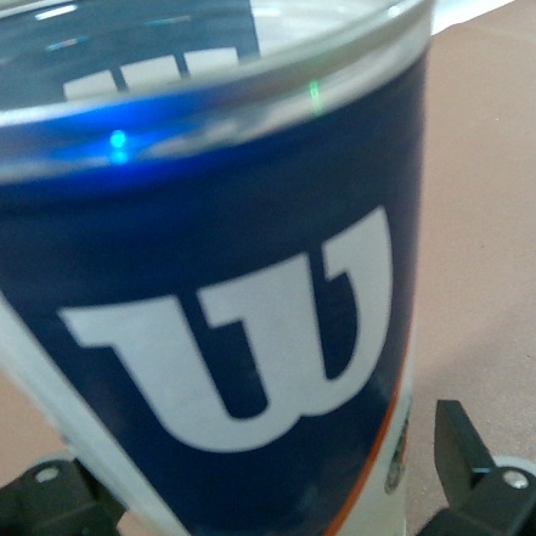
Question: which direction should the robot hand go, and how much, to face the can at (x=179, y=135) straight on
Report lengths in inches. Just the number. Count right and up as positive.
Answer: (-0.7, 3.5)

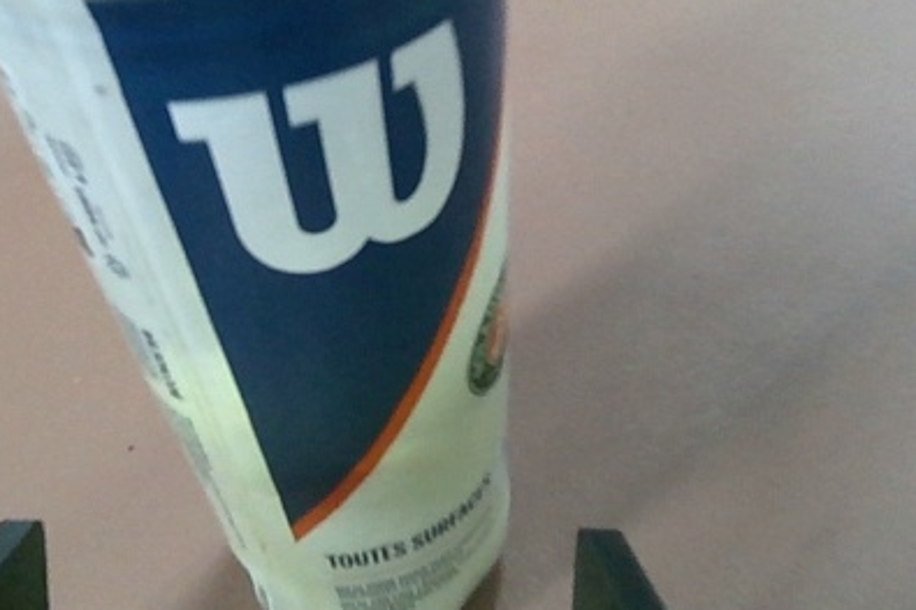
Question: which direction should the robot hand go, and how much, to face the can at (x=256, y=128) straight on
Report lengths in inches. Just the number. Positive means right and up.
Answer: (-0.1, 3.2)

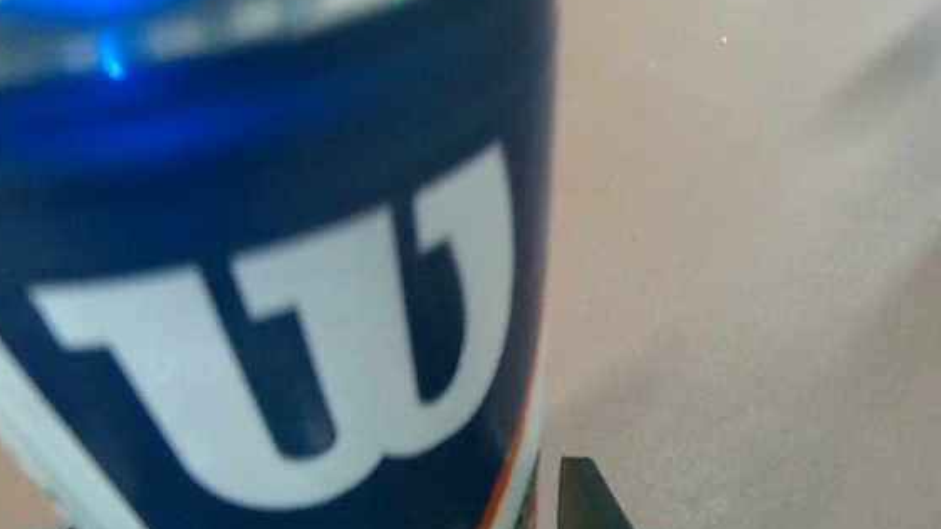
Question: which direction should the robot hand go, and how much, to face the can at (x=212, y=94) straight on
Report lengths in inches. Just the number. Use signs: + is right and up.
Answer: (-1.2, 3.8)

